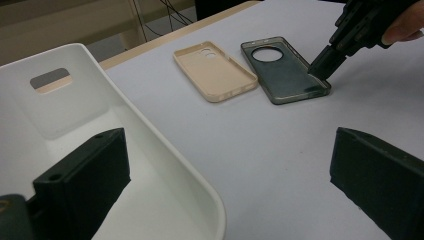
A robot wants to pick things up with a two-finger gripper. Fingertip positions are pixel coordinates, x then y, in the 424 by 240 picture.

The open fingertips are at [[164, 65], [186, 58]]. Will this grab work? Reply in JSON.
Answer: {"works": false, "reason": "off_balance"}

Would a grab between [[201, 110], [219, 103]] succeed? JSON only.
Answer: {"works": false, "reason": "misses"}

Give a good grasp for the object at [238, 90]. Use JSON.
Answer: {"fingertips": [[225, 64], [239, 59]]}

